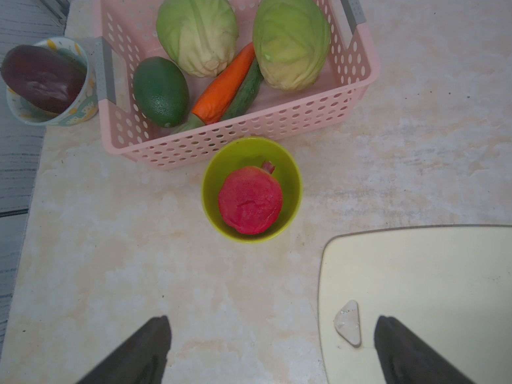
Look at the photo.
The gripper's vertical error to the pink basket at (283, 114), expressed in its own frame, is 5.3cm up.
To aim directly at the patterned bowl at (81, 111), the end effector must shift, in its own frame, up.
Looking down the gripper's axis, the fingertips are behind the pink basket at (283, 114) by 18.5cm.
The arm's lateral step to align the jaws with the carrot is 6.5cm left.
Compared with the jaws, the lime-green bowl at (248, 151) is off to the left.
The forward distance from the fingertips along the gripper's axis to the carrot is 23.8cm.
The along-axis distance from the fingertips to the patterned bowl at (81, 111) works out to 25.0cm.
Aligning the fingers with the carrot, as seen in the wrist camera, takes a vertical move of 5.8cm up.
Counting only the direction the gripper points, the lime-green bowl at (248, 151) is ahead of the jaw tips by 19.3cm.
